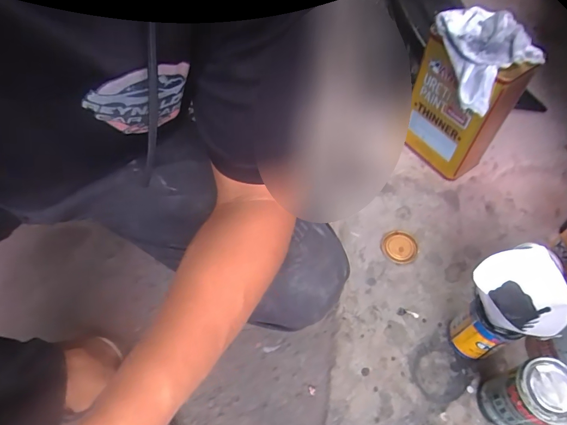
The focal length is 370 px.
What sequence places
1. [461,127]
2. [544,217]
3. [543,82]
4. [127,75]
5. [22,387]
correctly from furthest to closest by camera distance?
[543,82] > [544,217] > [461,127] > [22,387] > [127,75]

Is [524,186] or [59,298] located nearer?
[59,298]

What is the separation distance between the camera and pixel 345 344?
57.2cm

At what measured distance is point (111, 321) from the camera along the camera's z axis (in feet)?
2.057

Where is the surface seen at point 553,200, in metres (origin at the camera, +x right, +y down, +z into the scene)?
(0.552, -0.025, 0.717)

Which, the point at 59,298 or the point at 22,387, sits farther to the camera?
the point at 59,298

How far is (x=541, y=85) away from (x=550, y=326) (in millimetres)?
801

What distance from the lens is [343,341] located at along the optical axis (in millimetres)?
574

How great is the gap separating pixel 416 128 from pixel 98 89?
0.631 metres

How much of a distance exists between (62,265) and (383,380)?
1.977 feet

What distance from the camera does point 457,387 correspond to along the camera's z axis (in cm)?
52.4

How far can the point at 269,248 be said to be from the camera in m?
0.308

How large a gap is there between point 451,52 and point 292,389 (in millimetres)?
585

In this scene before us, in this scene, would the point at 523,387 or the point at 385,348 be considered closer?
the point at 523,387

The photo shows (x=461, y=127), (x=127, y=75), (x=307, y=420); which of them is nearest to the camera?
(x=127, y=75)

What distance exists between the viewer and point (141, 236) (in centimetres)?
45.5

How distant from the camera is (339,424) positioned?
510mm

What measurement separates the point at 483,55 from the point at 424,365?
18.99 inches

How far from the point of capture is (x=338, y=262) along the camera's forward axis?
1.357 feet

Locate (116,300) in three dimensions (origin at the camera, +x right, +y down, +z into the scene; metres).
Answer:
(-0.286, 0.153, 0.654)

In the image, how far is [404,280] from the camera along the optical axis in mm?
627

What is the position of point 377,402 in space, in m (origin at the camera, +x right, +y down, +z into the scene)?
(0.138, 0.278, 0.518)

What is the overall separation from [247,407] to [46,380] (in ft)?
0.855
